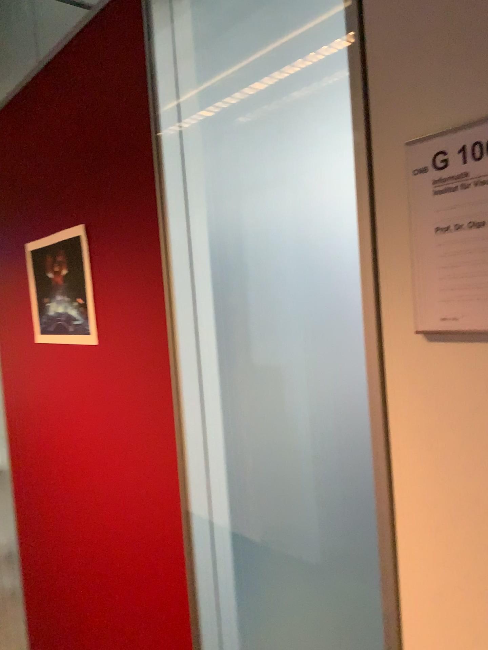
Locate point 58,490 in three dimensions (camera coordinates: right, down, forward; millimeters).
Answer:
(-514, 480, 1506)

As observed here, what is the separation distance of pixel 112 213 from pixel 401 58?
0.70 metres

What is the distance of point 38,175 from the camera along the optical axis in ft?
4.77

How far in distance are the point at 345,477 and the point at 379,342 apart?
24cm

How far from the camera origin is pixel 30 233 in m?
1.44

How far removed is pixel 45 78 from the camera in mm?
1381

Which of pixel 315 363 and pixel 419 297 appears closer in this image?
pixel 419 297

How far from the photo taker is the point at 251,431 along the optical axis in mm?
1049

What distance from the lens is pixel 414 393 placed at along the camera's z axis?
0.62 metres

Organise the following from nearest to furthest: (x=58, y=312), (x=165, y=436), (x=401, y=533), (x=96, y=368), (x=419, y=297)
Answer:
(x=419, y=297) < (x=401, y=533) < (x=165, y=436) < (x=96, y=368) < (x=58, y=312)

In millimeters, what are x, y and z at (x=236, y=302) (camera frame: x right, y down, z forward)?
(-13, -30, 1046)

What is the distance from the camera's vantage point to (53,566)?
154 cm

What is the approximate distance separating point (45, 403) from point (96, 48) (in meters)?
0.93

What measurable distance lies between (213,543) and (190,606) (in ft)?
0.41

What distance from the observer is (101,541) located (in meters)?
1.32

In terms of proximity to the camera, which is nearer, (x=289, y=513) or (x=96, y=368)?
(x=289, y=513)

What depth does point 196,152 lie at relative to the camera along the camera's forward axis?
103 centimetres

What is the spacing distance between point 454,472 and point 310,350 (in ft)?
1.04

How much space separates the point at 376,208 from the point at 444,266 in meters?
0.12

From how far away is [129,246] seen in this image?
3.61 feet

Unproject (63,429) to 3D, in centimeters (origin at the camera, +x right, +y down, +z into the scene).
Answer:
(-48, 30, 145)

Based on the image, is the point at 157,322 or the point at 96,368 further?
the point at 96,368

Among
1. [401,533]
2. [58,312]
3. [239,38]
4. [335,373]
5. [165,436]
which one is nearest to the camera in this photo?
[401,533]
